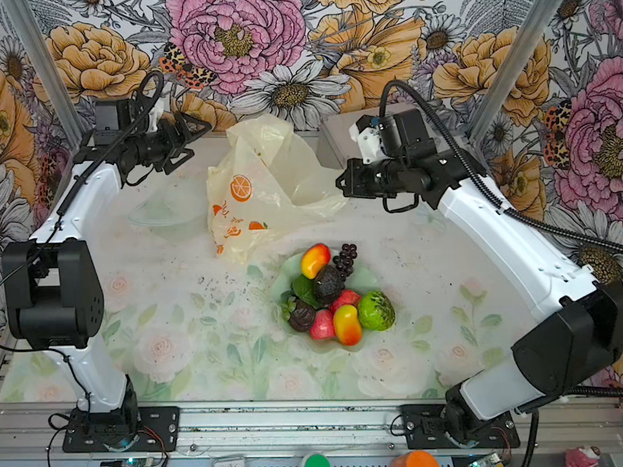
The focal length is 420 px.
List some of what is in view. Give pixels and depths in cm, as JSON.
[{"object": "green leaf fruit", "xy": [304, 288], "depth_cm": 86.4}, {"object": "dark purple grape bunch", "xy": [344, 261], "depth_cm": 90.5}, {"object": "dark brown mangosteen", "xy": [302, 318], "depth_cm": 80.8}, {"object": "pink red peach", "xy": [322, 328], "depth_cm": 81.4}, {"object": "dark avocado", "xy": [330, 282], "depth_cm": 83.0}]
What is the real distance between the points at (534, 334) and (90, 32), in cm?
106.4
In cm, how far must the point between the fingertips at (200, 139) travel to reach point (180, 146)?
10.1
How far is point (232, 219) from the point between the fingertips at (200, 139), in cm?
18.3
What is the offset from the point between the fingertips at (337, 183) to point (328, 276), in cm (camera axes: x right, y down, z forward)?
-1.4, 18.7, 1.7
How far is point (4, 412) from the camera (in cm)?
78.4
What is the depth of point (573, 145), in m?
0.900
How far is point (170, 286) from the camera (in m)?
0.937
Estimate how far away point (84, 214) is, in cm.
54.6
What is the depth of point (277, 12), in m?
0.998
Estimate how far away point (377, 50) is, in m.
1.078
